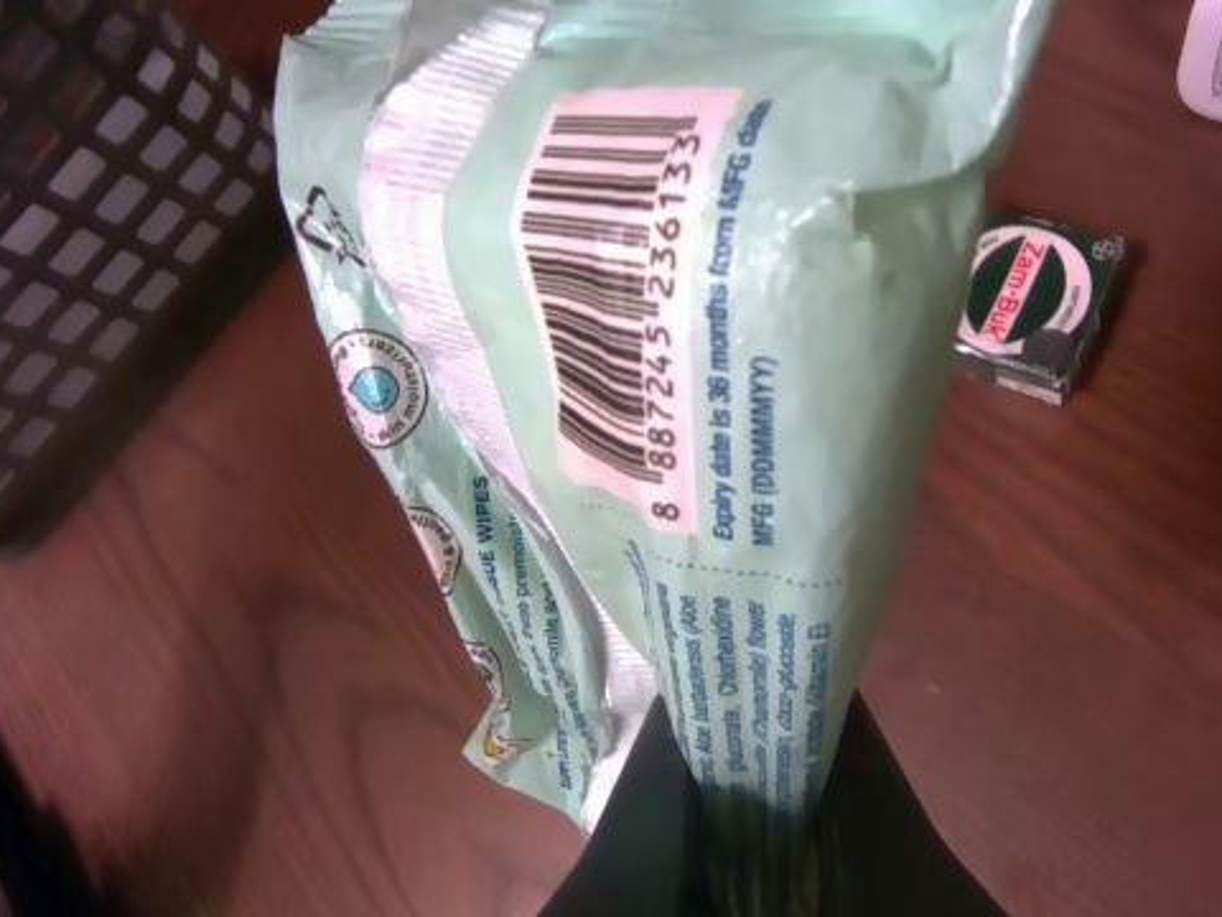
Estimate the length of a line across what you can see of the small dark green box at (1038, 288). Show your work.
Actual size ≈ 6.4 cm
Edges: (1008, 382), (1060, 225)
Size in the image = √((1060 − 1008)² + (382 − 225)²) = 165 px
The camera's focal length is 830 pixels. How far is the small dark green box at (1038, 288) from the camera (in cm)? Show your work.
Depth = focal length × actual size ÷ size in the image = 830 × 6.4 ÷ 165 = 32.2 cm
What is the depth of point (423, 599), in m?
0.396
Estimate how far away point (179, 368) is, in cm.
51.3
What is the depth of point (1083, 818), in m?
0.274
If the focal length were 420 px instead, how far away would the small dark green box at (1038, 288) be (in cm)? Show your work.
Depth = focal length × actual size ÷ size in the image = 420 × 6.4 ÷ 165 = 16.3 cm
